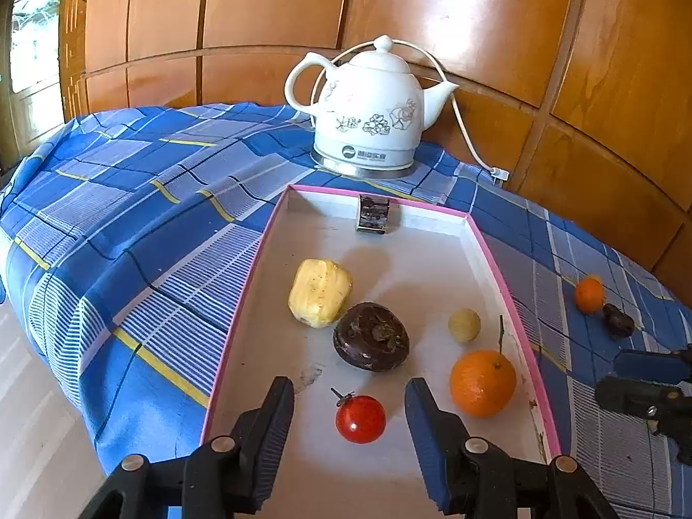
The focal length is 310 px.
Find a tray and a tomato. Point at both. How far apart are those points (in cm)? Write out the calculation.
Tray: pixel (426, 266), depth ≈ 27.2 cm
Tomato: pixel (361, 419), depth ≈ 14.4 cm
Difference in the image plane ≈ 11.0 cm
Depth difference = 27.2 - 14.4 = 12.8 cm
Straight-line distance = sqrt(difference in the image plane^2 + depth difference^2) = sqrt(11.0^2 + 12.8^2) = 16.9 cm
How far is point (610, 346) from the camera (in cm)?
25.4
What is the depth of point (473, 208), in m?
0.369
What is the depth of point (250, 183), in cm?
32.7
